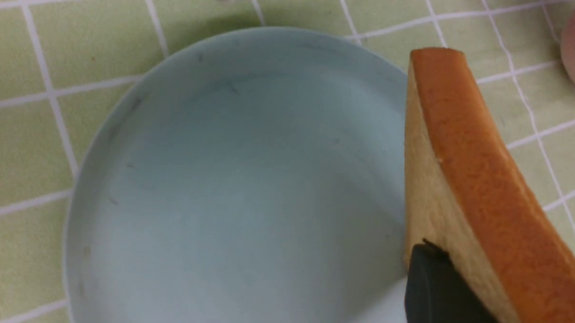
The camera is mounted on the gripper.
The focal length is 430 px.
The camera's distance to the surface at x=416, y=29 comes out to 24.5 cm.
In this image, the depth of the surface at x=85, y=219 is roughly 16.3 cm.
For the surface at x=17, y=183 versus the surface at x=495, y=52, the deeper object is the surface at x=495, y=52.
From the viewpoint of this photo, the surface at x=298, y=247 is 19.6 cm away.
The estimated depth of the surface at x=341, y=190 from the camera is 20.8 cm.
The distance between the lens and the surface at x=188, y=231 is 18.0 cm.
Measured in 3D, the distance from the surface at x=188, y=231 to the surface at x=85, y=219 is 3.9 cm.
